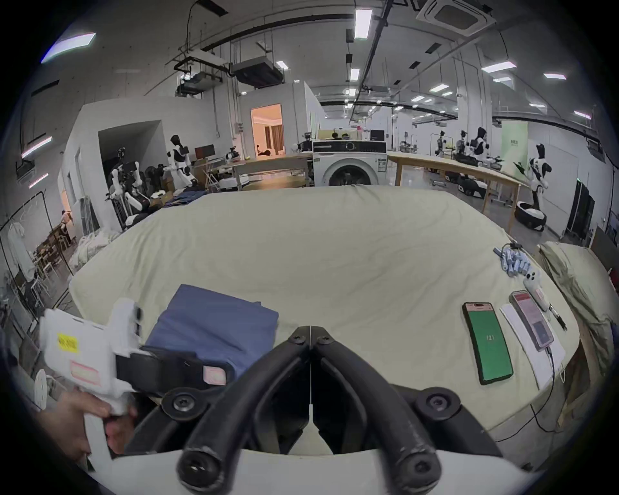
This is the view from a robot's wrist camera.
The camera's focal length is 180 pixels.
### In this picture, how far from the camera is the point at <262, 120>?
17.7 ft

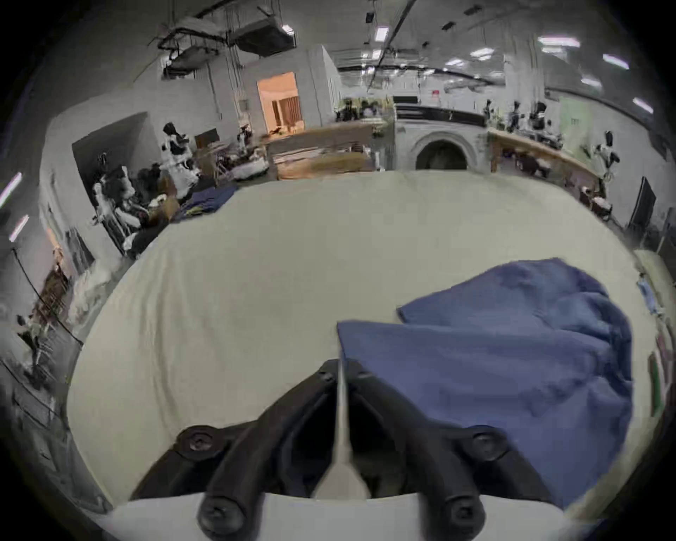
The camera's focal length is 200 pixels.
### In this picture, how far from the camera is the point at <428, 351>?
0.6 ft

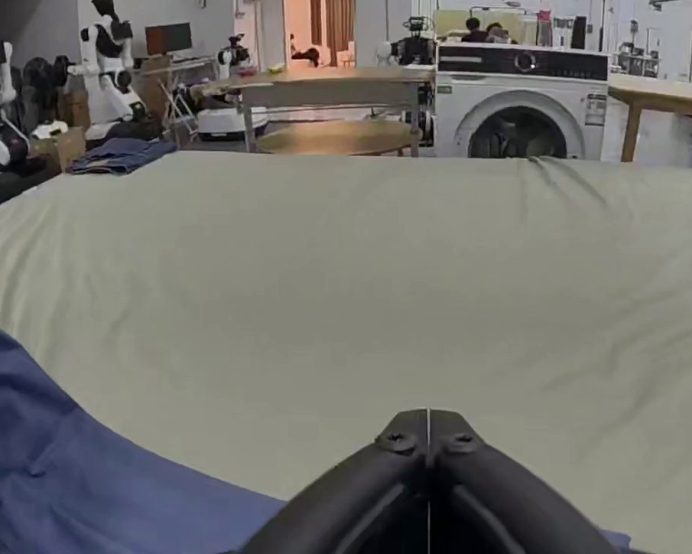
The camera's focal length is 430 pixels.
### In this picture, how far from the camera is the point at <154, 469>?
1.0 ft

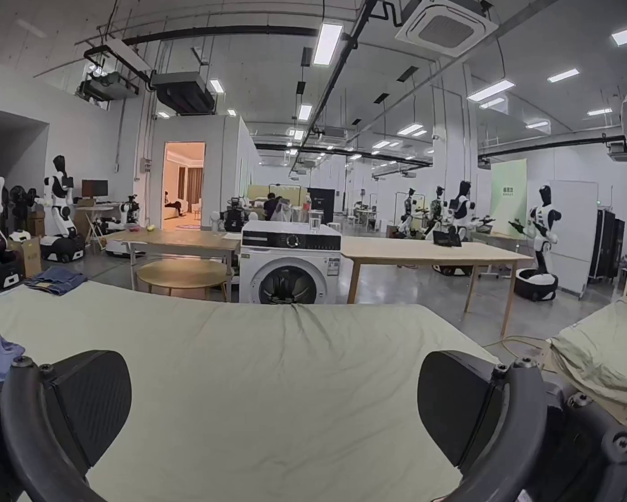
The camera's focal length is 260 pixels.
### In this picture, how far from the camera is the point at <123, 70>?
12.0 ft

